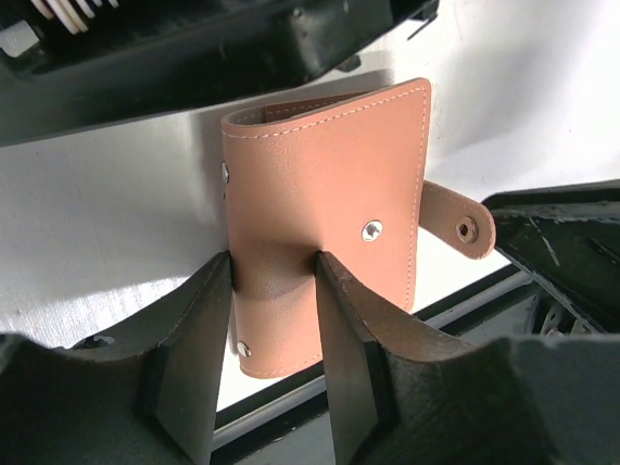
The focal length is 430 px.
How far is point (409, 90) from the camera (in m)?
0.137
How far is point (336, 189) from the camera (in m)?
0.138
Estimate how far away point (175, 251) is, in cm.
13.9
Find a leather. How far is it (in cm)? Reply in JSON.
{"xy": [321, 166], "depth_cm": 13.1}
